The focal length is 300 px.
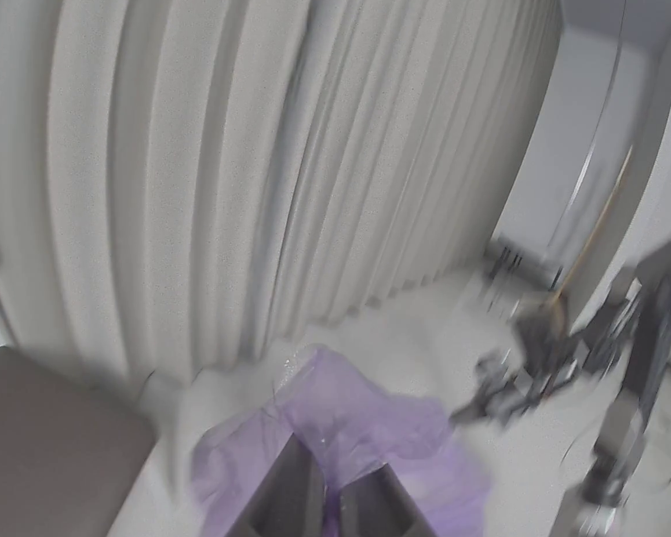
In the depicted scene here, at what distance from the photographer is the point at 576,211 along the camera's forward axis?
259.8cm

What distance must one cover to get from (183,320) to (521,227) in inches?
131.34

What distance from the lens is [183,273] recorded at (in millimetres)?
707

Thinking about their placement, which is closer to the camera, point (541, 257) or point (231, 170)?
point (231, 170)

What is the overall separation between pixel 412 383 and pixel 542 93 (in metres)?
3.081

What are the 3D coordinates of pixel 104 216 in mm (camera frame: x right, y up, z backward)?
(-455, 104, -492)

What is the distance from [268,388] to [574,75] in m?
3.964

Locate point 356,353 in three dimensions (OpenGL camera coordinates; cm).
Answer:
(9.7, -38.2, -132.4)

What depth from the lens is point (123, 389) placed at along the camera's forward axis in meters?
0.718

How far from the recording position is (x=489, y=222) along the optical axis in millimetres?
2798

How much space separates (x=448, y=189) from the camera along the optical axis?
1.679m

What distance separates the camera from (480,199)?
2.216 metres

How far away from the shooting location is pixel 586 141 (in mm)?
2418

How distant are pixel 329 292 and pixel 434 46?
1.097 m

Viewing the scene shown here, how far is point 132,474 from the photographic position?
0.307 meters

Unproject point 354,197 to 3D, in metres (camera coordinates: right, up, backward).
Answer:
(0.073, 0.272, -1.132)

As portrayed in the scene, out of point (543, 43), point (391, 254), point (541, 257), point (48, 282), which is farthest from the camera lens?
point (541, 257)

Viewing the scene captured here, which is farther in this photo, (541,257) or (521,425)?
(541,257)

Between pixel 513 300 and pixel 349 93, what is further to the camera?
pixel 513 300

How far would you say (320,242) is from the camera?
1064mm

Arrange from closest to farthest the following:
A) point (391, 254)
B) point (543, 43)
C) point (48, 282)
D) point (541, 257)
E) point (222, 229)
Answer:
1. point (48, 282)
2. point (222, 229)
3. point (391, 254)
4. point (543, 43)
5. point (541, 257)

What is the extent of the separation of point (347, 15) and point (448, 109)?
2.593ft

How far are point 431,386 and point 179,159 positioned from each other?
1.276 meters
